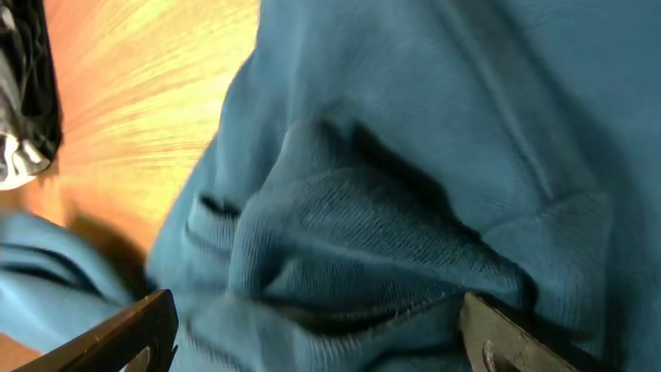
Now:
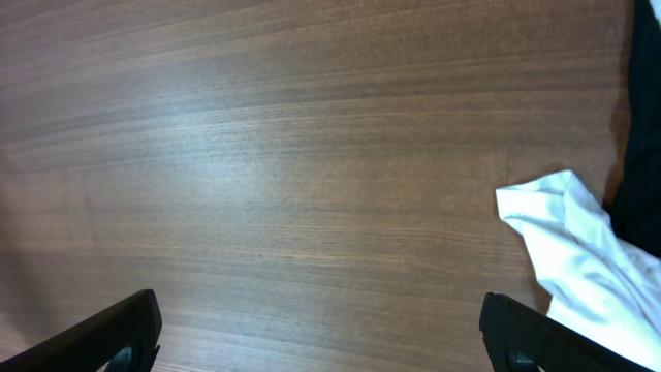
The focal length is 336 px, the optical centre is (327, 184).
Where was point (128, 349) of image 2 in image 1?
on the gripper
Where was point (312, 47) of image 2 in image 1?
out of view
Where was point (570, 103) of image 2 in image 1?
out of view
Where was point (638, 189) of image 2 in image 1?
out of view
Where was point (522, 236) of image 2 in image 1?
out of view
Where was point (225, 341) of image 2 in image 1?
out of view
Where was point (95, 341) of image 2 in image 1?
on the gripper
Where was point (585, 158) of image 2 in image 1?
out of view
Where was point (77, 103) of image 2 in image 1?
[97, 86]
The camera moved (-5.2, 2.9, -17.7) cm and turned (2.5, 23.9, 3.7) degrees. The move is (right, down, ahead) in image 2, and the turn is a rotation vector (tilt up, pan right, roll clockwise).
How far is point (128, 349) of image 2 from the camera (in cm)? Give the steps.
In image 1: it moves with the camera, so can't triangulate
Depth ≈ 8.0 cm
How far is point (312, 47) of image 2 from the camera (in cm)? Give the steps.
In image 1: out of view, so can't triangulate
Depth ≈ 29.9 cm
